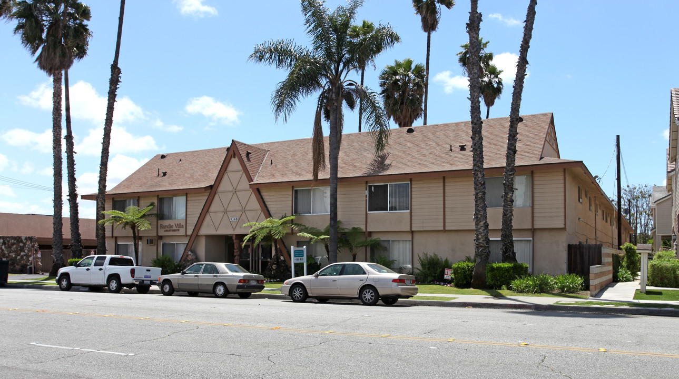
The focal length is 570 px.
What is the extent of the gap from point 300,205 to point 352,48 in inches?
325

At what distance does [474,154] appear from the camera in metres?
20.7

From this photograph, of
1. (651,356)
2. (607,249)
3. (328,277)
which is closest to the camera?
(651,356)

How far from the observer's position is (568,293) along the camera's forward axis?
18.6 metres

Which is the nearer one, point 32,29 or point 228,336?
point 228,336

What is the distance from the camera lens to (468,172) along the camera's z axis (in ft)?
76.4

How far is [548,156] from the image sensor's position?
24.9 meters

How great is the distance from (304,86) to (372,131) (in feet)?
11.1

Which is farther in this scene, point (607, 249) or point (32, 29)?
point (32, 29)

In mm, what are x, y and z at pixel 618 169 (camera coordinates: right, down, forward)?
(17653, -1249, 36250)

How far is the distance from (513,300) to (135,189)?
23.2 metres

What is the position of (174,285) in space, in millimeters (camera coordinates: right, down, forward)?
(-6183, 3586, 21500)

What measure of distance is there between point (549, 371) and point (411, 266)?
17988 millimetres

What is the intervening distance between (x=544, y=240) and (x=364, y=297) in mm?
9340

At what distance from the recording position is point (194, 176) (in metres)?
31.5

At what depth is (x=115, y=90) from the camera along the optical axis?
30.5 meters

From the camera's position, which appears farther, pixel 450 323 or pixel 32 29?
pixel 32 29

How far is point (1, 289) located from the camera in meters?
24.5

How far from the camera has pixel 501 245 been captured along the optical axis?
2103cm

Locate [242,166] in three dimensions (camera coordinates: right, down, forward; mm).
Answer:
(-4874, -1179, 28828)

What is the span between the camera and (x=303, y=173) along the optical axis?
27578mm

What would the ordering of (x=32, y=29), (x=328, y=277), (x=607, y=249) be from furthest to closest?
(x=32, y=29), (x=607, y=249), (x=328, y=277)

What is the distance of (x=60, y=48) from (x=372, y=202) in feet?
62.7
